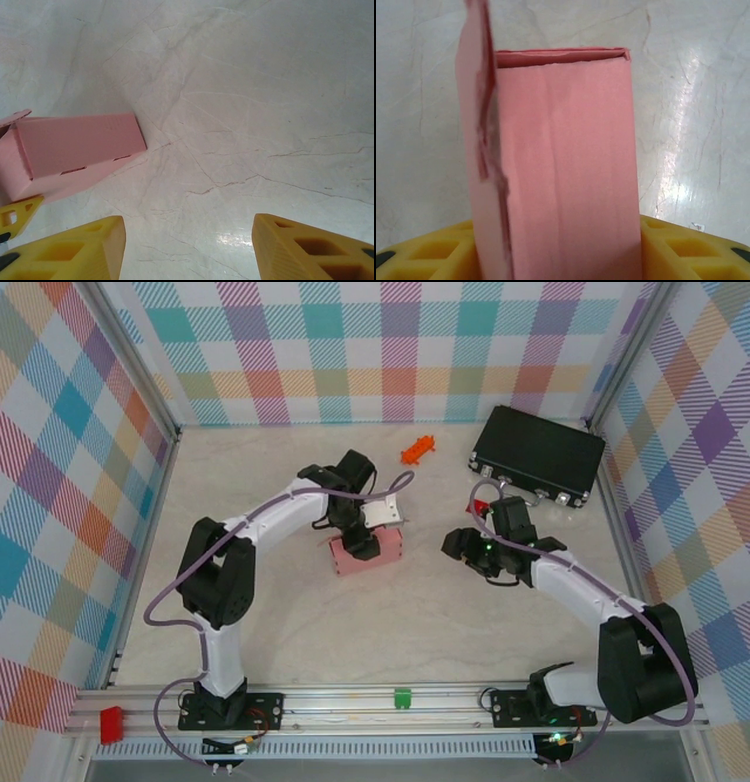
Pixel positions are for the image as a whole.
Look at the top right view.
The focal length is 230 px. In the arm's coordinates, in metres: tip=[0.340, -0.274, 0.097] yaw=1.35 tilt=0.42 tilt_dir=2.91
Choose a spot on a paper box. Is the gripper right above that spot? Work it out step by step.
Paper box: pixel (563, 164)
Where the gripper would land: (561, 227)
Error right in the image ~ 0.001 m
Error up in the image ~ 0.031 m
Image right, in the arm's axes = (cos(yaw), sin(yaw)) = (cos(1.35), sin(1.35)) = (0.219, 0.976)
Image up, in the arm's axes = (-sin(yaw), cos(yaw)) = (-0.976, 0.219)
Move = error right * image right + error up * image up = 0.001 * (0.219, 0.976) + 0.031 * (-0.976, 0.219) = (-0.030, 0.008) m
Goal = tip + move = (0.340, -0.274) + (-0.030, 0.008) = (0.310, -0.266) m
Length of the move = sqrt((-0.030)**2 + 0.008**2) = 0.031 m
Lined up (within 0.02 m)? 0.031 >= 0.02, so no
